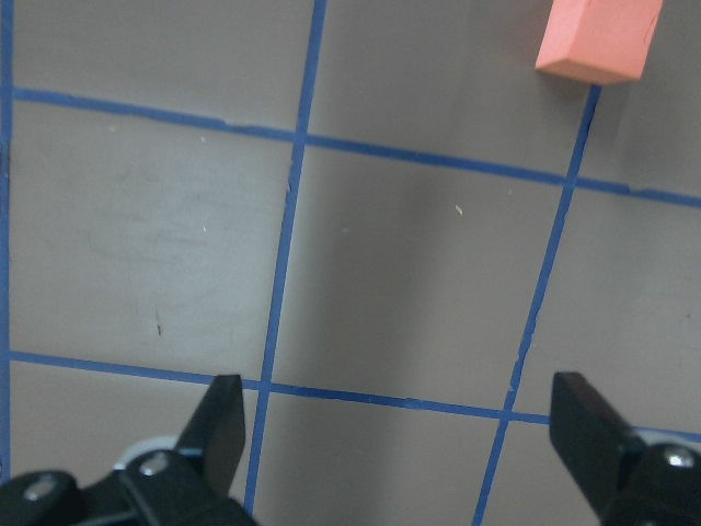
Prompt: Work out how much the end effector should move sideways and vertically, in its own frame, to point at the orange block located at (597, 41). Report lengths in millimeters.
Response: 155 millimeters right / 151 millimeters up

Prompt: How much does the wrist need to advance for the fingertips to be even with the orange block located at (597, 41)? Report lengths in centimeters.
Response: 24.9 centimeters

